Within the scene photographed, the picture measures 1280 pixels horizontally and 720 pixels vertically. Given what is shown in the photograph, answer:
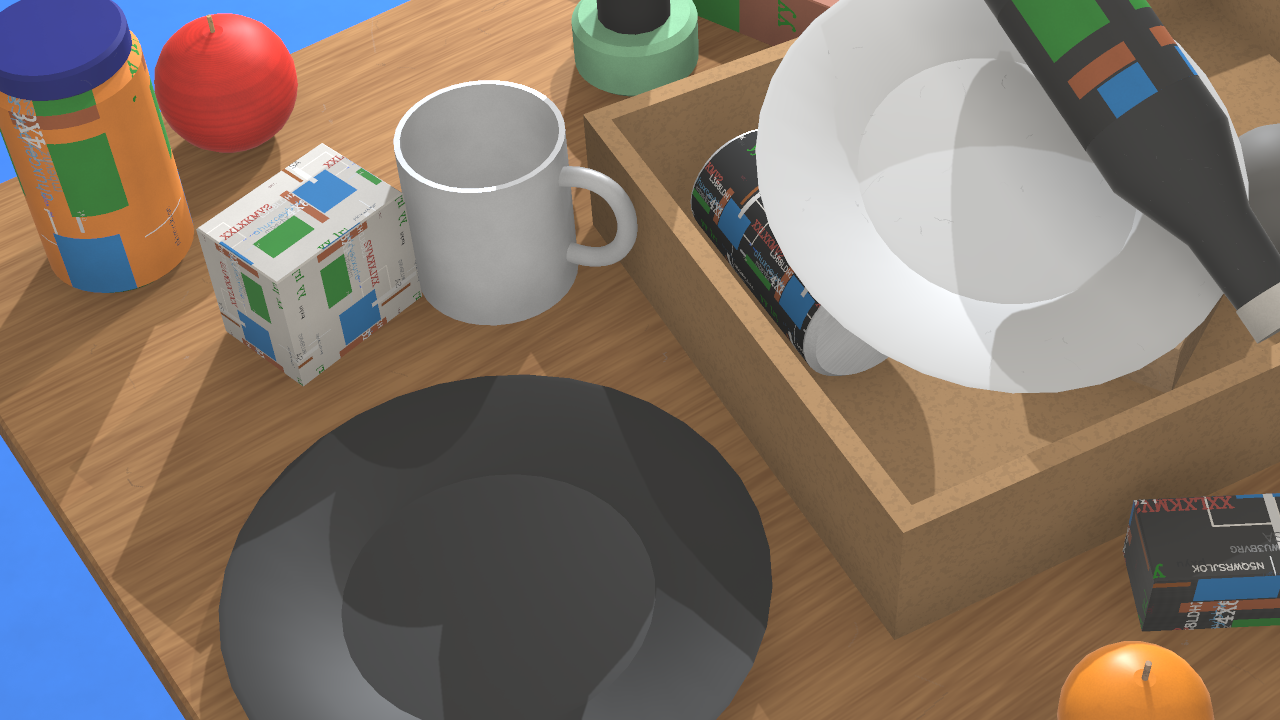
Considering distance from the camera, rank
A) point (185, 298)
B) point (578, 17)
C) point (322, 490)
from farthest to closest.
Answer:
point (578, 17)
point (185, 298)
point (322, 490)

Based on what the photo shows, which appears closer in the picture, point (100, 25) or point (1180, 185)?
point (1180, 185)

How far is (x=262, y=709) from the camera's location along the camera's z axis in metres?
0.81

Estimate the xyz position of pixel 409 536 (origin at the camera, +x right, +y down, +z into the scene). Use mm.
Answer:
(-105, 80, 886)

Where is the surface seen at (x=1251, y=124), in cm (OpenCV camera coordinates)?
(33.0, -12.7, 105.1)

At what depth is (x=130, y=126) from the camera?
942mm

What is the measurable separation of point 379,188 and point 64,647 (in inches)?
39.19

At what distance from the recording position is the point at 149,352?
0.98 meters

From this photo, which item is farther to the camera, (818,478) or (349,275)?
(349,275)

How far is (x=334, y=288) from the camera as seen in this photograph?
93.9cm

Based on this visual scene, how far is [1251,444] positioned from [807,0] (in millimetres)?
363

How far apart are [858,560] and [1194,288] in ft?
0.67

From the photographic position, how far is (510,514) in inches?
35.11

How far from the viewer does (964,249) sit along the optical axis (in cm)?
90.3

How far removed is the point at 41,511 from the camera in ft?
6.23

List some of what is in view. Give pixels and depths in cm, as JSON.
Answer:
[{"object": "box", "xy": [311, 262], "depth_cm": 91.6}, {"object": "mug", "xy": [503, 227], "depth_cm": 93.3}]

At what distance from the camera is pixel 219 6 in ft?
8.03

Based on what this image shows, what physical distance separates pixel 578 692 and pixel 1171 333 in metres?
0.31
